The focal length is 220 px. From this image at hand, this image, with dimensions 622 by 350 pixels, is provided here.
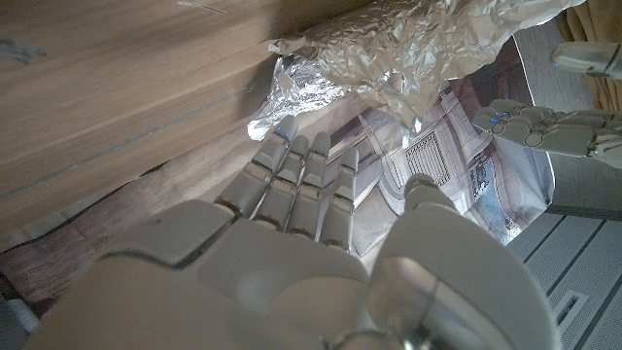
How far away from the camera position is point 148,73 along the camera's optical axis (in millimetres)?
190

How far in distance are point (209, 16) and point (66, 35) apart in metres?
0.08

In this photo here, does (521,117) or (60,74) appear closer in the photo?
(60,74)

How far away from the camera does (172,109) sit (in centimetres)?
28.3

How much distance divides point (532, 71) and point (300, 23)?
78.43 inches

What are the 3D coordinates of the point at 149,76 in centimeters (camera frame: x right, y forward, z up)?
(-14.9, 19.4, 8.8)

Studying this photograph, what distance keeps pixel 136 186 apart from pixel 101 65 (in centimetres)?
48.2

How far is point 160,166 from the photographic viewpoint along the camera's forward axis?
0.55 m

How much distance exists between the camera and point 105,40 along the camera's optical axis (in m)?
0.14

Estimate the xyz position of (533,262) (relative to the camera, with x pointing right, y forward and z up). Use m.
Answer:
(1.522, 1.508, -0.518)

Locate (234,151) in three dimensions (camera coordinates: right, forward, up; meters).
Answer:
(-0.221, 0.596, 0.080)

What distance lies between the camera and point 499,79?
0.90m

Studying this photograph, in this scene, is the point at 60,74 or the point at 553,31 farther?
the point at 553,31

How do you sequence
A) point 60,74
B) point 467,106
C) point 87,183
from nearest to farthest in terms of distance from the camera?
point 60,74 → point 87,183 → point 467,106

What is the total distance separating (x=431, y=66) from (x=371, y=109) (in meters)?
0.51

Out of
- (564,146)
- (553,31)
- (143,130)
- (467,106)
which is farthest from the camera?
(553,31)

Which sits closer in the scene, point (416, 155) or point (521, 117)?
point (521, 117)

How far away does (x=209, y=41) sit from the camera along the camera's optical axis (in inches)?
7.51

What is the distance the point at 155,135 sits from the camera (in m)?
0.34

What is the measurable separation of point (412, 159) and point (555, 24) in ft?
4.85

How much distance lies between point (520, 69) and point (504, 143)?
309 millimetres

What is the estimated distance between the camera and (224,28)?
0.611 ft

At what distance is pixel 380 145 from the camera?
0.71 meters
